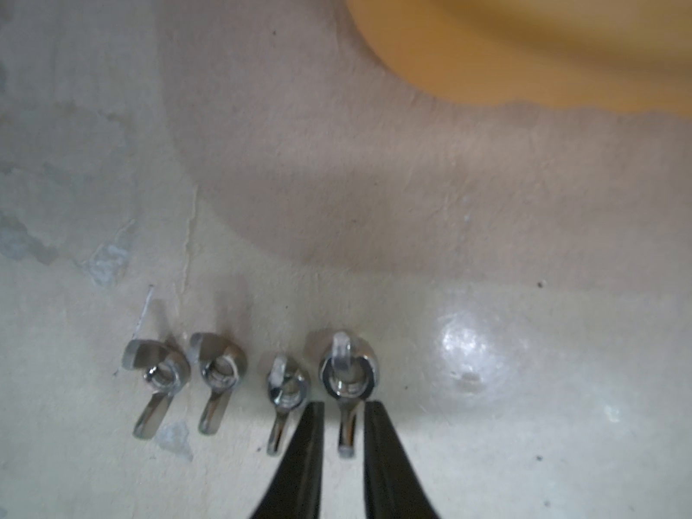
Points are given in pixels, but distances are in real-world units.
Estimate the distance that separates the spot at (393, 210) and the spot at (462, 203). Answer: About 0.8 inches.
Give an estimate of the distance between the spot at (623, 293) and the spot at (542, 254). Answer: About 1.1 inches.
Depth reading at the spot at (462, 203)? Answer: About 3.4 inches.
